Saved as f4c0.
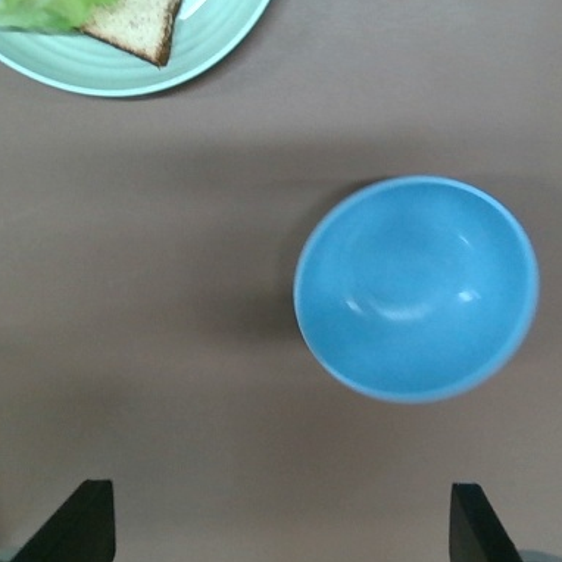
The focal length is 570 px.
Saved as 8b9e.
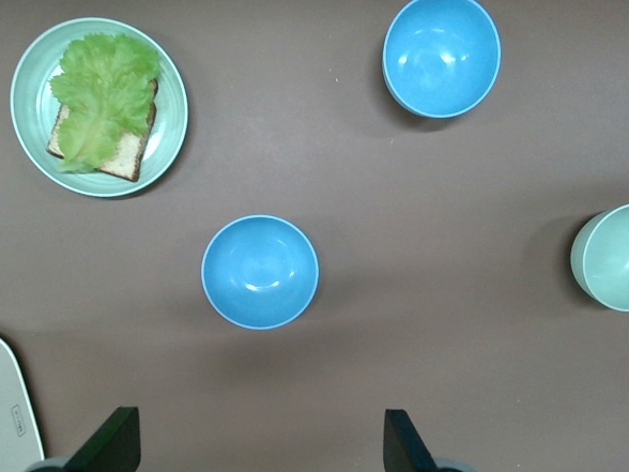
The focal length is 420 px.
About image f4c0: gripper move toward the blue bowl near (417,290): 0.070 meters right / 0.039 meters up / 0.195 meters forward
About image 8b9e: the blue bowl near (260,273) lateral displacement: 0.027 meters left
